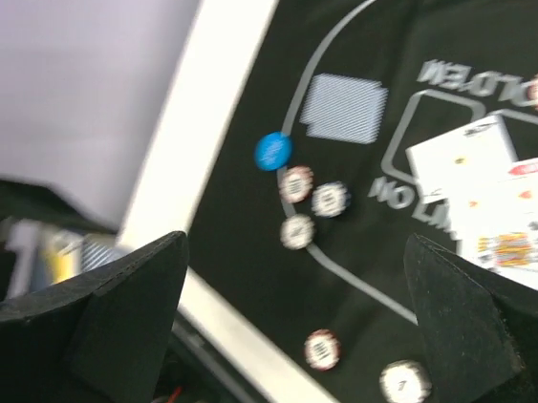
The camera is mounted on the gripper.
1. What's the sideways direction that gets the gripper clear of the red-edged chip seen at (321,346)?
left
2. Measured from the red-edged chip, is the blue disc up or down in the camera frame?
up
3. Gripper needs clearance from the blue disc. Right or left?
right
4. If the gripper moves 11cm straight forward, do its fingertips overshoot the position level with the red-edged chip? True or false?
true
